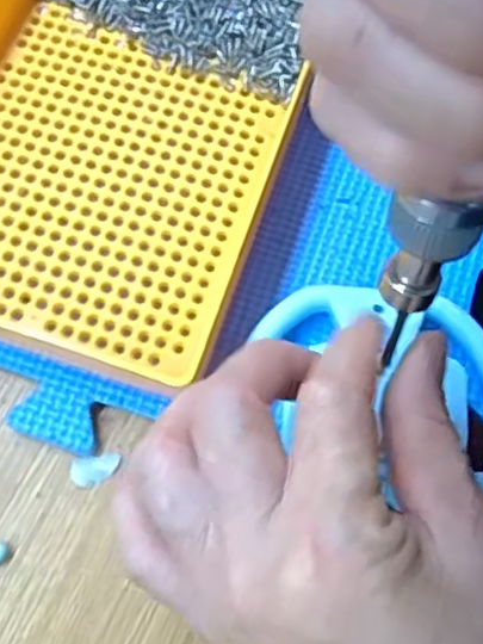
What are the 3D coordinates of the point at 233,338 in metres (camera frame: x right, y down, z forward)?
(-0.003, 0.005, 0.304)

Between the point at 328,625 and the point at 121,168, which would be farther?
the point at 121,168

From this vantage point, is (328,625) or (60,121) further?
(60,121)

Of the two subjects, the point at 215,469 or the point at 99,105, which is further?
the point at 99,105

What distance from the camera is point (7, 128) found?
327 millimetres

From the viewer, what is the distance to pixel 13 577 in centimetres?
28.8

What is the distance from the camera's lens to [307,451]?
0.612 feet

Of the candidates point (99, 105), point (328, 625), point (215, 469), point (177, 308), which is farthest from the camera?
point (99, 105)

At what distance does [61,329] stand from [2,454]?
0.051 meters

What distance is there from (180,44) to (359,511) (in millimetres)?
236

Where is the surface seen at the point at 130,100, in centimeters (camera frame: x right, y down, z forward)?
(-4.9, -9.8, 33.0)

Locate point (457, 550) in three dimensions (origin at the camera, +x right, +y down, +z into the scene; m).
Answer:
(0.051, 0.053, 0.187)

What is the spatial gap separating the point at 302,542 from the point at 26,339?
0.523 ft

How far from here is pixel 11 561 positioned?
28.9 cm

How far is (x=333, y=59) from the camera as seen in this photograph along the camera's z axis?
120mm

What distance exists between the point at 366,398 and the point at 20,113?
0.708 ft

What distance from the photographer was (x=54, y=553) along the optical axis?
290 millimetres

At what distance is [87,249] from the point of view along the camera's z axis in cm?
30.7

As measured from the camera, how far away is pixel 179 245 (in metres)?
0.307

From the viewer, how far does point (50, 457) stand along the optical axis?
0.979ft

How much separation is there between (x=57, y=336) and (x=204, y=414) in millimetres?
113

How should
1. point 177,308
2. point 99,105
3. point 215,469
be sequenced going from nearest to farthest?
point 215,469 < point 177,308 < point 99,105

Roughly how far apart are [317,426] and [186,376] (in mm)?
106
